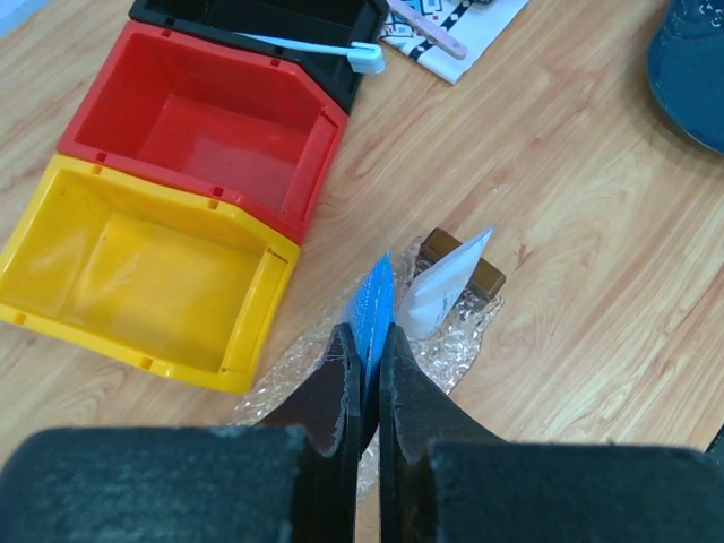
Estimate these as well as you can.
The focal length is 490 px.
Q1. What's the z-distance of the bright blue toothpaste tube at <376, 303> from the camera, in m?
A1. 0.116 m.

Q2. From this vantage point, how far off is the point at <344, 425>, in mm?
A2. I'd say 77 mm.

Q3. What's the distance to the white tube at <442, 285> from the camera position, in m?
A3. Close to 0.232 m.

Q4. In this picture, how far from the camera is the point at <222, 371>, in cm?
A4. It's about 33.9 cm away.

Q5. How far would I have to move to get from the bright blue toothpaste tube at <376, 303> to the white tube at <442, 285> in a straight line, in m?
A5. About 0.120 m, straight-line.

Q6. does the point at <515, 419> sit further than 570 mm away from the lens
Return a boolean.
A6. False

